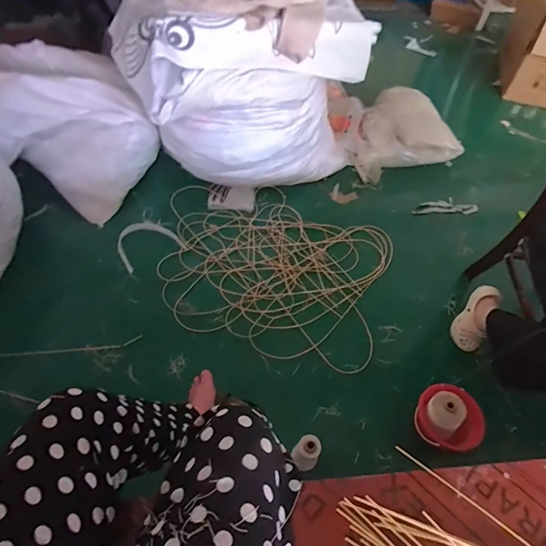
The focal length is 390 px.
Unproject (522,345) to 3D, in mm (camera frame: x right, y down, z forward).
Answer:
(801, 233, 1239)

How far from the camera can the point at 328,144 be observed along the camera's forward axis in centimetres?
188.3

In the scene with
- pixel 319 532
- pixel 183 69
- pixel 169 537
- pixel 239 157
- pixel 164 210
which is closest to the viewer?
pixel 169 537

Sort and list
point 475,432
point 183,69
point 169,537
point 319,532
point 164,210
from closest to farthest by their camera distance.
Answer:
point 169,537 < point 319,532 < point 475,432 < point 183,69 < point 164,210

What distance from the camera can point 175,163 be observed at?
77.93 inches

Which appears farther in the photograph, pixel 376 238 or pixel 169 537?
pixel 376 238

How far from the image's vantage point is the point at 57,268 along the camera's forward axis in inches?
61.03

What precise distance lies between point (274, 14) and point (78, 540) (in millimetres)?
1529

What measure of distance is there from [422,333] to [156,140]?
4.898 feet

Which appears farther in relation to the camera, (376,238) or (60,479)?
(376,238)

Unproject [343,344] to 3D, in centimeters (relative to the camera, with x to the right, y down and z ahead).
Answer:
(25.6, 26.3, 140.8)

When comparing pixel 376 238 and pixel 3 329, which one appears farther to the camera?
pixel 376 238

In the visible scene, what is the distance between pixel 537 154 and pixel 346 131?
119.7cm

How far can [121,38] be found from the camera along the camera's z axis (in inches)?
54.17

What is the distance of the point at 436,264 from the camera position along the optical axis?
1.749 meters

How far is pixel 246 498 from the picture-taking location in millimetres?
451

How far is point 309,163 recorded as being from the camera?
71.79 inches

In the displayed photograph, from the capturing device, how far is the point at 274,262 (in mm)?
1634

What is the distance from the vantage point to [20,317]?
1439 mm

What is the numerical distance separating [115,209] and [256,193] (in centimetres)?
74.0

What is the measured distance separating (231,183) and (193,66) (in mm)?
580

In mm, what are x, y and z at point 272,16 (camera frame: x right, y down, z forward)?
(-1, -892, 1342)
